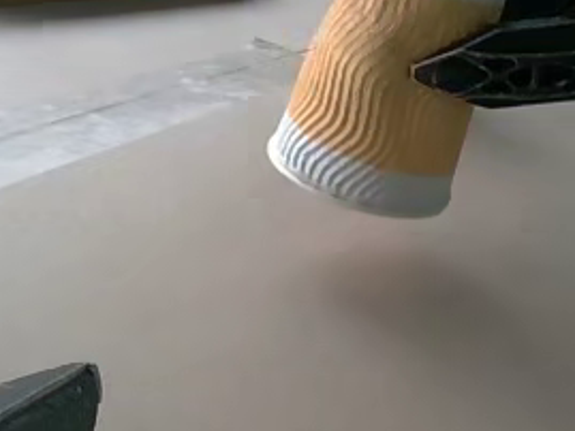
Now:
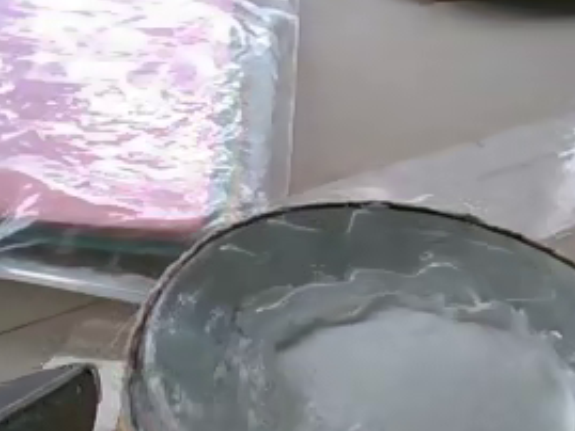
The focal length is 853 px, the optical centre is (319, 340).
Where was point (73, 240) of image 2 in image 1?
out of view
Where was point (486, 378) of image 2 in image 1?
out of view
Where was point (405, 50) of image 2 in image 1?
out of view
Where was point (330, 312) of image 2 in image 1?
out of view
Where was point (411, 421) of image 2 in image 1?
out of view
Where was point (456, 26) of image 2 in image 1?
out of view
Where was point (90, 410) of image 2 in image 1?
on the gripper
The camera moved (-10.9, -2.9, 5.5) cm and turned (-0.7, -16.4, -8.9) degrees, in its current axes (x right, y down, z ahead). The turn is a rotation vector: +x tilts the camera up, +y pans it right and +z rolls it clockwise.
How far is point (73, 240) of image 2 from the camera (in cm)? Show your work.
Match in image 1: out of view, so can't triangulate
Estimated depth ~ 20.3 cm
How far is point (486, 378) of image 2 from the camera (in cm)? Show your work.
Match in image 1: out of view, so can't triangulate
Estimated depth ~ 7.6 cm
